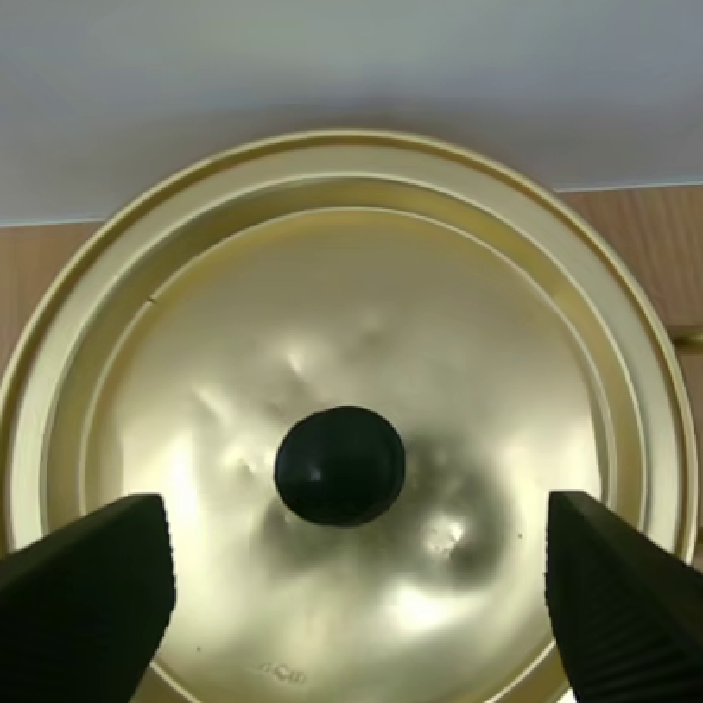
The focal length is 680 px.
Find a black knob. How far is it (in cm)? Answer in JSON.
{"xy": [341, 465], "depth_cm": 14.3}
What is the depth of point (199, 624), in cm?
16.1
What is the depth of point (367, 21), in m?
0.136
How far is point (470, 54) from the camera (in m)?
0.149
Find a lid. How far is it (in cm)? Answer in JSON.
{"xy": [386, 351], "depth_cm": 16.7}
